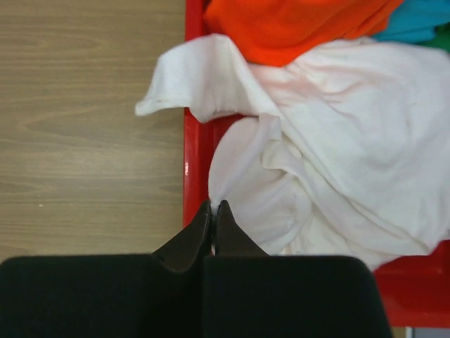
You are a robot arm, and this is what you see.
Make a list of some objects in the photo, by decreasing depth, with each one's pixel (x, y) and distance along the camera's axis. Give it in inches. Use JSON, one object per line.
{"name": "red tray", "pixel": [415, 291], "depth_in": 10.5}
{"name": "orange cloth", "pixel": [270, 32], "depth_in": 9.9}
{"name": "blue cloth", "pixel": [413, 21], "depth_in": 9.8}

